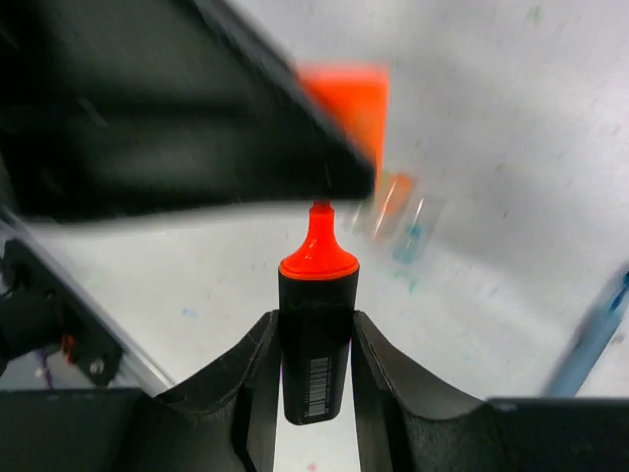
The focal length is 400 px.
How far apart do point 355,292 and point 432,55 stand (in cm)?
13.9

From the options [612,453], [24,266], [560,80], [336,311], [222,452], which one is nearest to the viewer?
[612,453]

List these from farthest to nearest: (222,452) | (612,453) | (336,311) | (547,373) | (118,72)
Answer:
(547,373) > (336,311) > (118,72) > (222,452) > (612,453)

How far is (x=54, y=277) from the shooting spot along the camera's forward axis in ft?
1.398

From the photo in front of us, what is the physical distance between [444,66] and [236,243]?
181mm

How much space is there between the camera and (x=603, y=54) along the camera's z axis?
0.558 ft

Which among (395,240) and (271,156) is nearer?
(271,156)

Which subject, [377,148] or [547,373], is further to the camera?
[547,373]

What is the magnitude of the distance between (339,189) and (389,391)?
4.5cm

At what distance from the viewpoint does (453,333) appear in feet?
0.752

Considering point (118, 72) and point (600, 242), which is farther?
point (600, 242)

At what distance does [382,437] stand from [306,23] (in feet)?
0.753

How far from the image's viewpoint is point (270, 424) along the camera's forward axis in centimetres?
10.5

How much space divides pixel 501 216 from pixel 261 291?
17.2 cm

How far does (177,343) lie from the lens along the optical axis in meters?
0.357

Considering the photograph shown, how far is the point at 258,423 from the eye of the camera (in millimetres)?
85

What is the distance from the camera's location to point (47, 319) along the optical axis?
0.399 meters

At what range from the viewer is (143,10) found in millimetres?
73

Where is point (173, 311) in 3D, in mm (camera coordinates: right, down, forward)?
(-123, 66, 349)

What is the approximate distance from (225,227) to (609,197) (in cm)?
23.4

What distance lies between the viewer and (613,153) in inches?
6.91

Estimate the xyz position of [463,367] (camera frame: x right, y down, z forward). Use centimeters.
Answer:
(8.7, 7.7, 23.1)

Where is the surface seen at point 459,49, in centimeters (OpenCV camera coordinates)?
(7.2, -9.3, 19.7)
